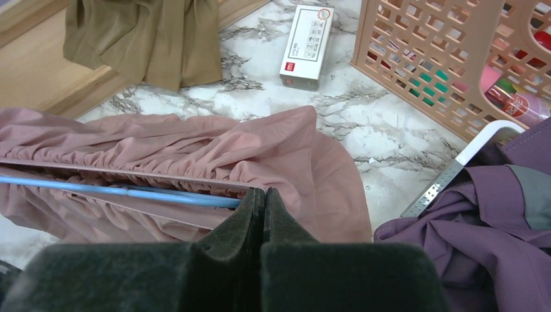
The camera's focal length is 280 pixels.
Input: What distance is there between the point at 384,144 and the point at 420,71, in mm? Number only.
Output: 104
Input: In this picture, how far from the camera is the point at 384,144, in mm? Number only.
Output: 381
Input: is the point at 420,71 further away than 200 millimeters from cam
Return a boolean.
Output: true
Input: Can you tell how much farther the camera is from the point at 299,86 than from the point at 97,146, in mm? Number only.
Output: 190
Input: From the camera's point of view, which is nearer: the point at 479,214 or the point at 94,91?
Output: point at 479,214
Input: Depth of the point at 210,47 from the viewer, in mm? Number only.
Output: 407
